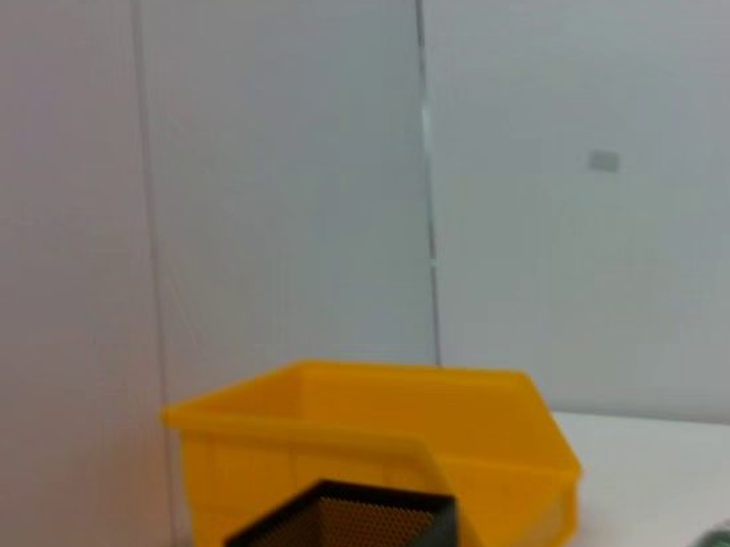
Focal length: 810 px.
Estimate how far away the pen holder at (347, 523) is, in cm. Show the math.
Real span ≈ 8.3 cm
Edge pixels: (262, 518), (457, 518)
Span in pixels = 457 − 262 = 195 px
Distance from the camera = focal length × real span ÷ span in pixels = 810 × 8.3 ÷ 195 = 34.5 cm
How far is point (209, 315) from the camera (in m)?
0.617
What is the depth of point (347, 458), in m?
0.433
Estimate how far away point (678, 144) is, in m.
0.799
